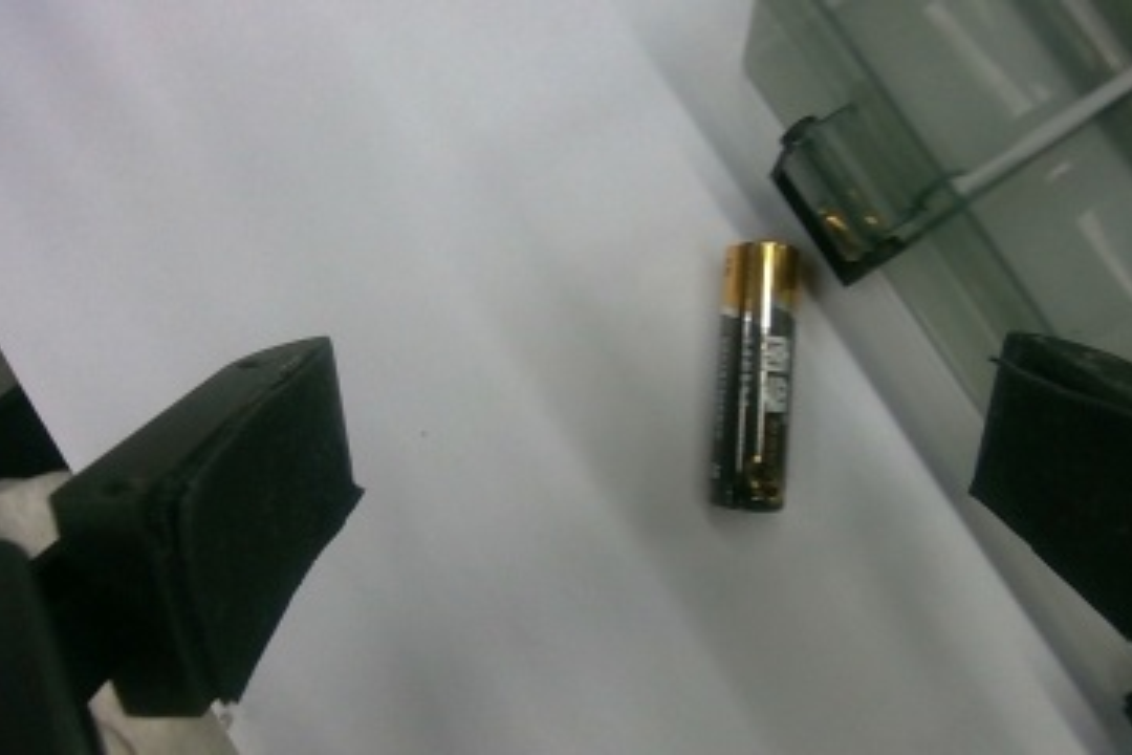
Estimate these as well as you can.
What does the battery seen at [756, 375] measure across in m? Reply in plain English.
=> The estimated width of the battery seen at [756, 375] is 0.013m.
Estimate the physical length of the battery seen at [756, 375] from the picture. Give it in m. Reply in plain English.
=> The longest measurement of the battery seen at [756, 375] is around 0.048m.
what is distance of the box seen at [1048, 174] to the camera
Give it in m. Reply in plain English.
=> By my estimate, the box seen at [1048, 174] is 0.133m from the camera.
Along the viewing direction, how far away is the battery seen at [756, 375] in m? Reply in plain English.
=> The battery seen at [756, 375] appears at a camera distance of 0.123m.
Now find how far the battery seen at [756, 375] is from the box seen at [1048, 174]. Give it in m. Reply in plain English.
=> Measured in 3D, the distance from the box seen at [1048, 174] to the battery seen at [756, 375] is 0.072m.
